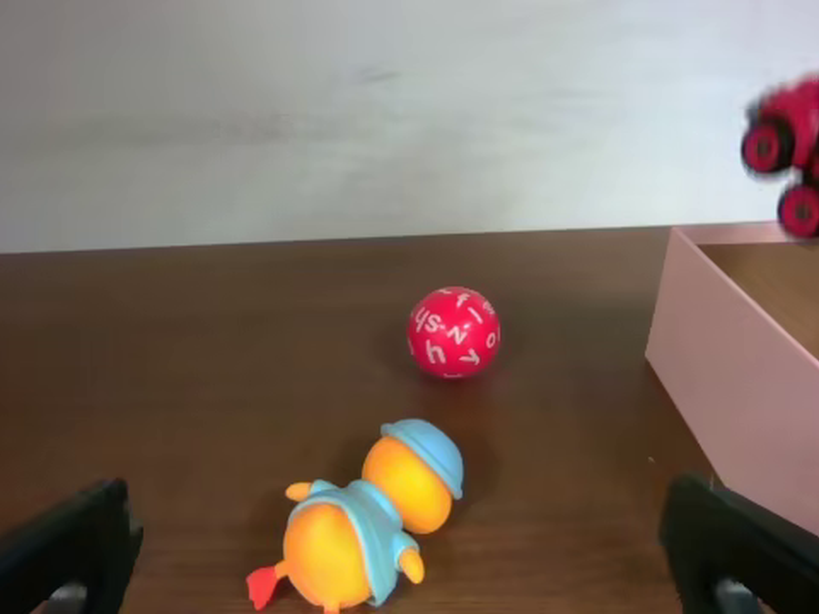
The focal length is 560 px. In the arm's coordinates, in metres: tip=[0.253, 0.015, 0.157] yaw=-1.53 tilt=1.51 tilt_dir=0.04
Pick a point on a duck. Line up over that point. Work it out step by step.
Duck: at (352, 548)
Spot straight below the gripper: below the picture
Gap right in the picture ≈ -0.027 m
Gap up in the picture ≈ 0.089 m
Picture right, in the arm's axes = (cos(yaw), sin(yaw)) = (cos(-1.53), sin(-1.53)) = (0.041, -0.999)
Picture up, in the arm's axes = (-sin(yaw), cos(yaw)) = (0.999, 0.041)
Move = gap right × picture right + gap up × picture up = -0.027 × (0.041, -0.999) + 0.089 × (0.999, 0.041) = (0.088, 0.031) m
New position = tip + move = (0.253, 0.015) + (0.088, 0.031) = (0.341, 0.046) m
Length of the move = √(0.088² + 0.031²) = 0.093 m
Lined up to begin with (within 0.02 m)? 0.093 ≥ 0.02, so no
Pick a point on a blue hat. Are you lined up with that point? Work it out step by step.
Blue hat: at (420, 435)
Spot straight below the gripper: below the picture
Gap right in the picture ≈ 0.003 m
Gap up in the picture ≈ 0.151 m
Picture right, in the arm's axes = (cos(yaw), sin(yaw)) = (cos(-1.53), sin(-1.53)) = (0.041, -0.999)
Picture up, in the arm's axes = (-sin(yaw), cos(yaw)) = (0.999, 0.041)
Move = gap right × picture right + gap up × picture up = 0.003 × (0.041, -0.999) + 0.151 × (0.999, 0.041) = (0.151, 0.003) m
New position = tip + move = (0.253, 0.015) + (0.151, 0.003) = (0.404, 0.018) m
Length of the move = √(0.151² + 0.003²) = 0.151 m
Lined up (within 0.02 m)? 0.151 ≥ 0.02, so no
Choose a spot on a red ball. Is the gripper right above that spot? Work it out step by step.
Red ball: at (454, 331)
Spot straight below the gripper: below the picture
Gap right in the picture ≈ 0.028 m
Gap up in the picture ≈ 0.247 m
Picture right, in the arm's axes = (cos(yaw), sin(yaw)) = (cos(-1.53), sin(-1.53)) = (0.041, -0.999)
Picture up, in the arm's axes = (-sin(yaw), cos(yaw)) = (0.999, 0.041)
Move = gap right × picture right + gap up × picture up = 0.028 × (0.041, -0.999) + 0.247 × (0.999, 0.041) = (0.248, -0.018) m
New position = tip + move = (0.253, 0.015) + (0.248, -0.018) = (0.501, -0.003) m
Length of the move = √(0.248² + (-0.018)²) = 0.249 m
Lined up (within 0.02 m)? 0.249 ≥ 0.02, so no
